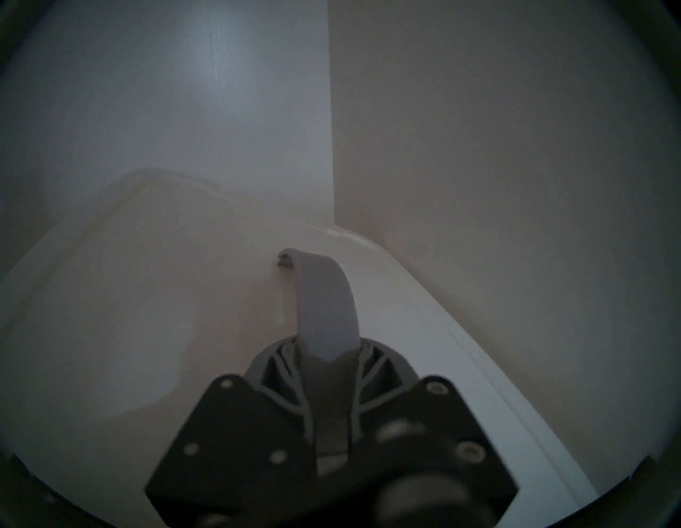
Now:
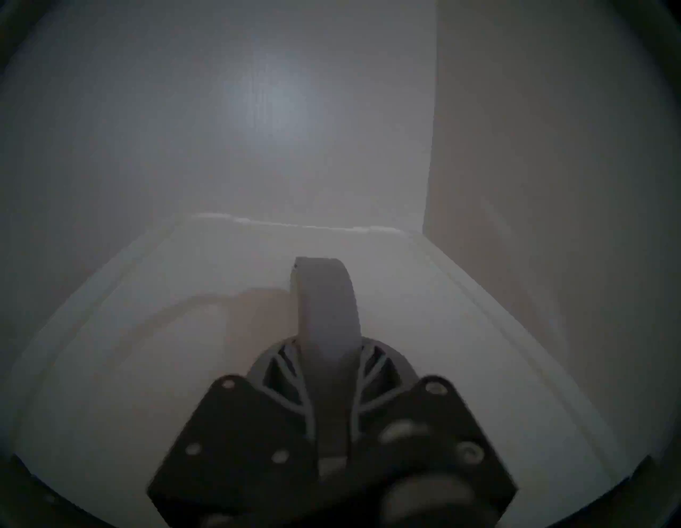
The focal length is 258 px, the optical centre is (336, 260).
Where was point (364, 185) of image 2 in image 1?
[253, 48]
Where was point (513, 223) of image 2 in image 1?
[394, 24]
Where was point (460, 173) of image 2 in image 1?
[349, 16]
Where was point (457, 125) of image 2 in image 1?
out of view
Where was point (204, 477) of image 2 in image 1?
on the gripper
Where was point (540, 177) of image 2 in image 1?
out of view
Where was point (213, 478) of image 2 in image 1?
on the gripper
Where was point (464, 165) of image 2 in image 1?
[351, 7]
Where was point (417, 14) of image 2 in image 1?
out of view
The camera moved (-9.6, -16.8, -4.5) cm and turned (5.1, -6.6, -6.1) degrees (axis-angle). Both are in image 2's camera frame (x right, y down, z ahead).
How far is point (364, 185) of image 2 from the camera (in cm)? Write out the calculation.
Same point in image 1: (253, 48)
Lens distortion: too large to triangulate
Depth by eye ≈ 42.2 cm
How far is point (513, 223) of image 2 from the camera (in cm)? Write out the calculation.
Same point in image 1: (394, 24)
Lens distortion: too large to triangulate
Depth by eye ≈ 28.3 cm
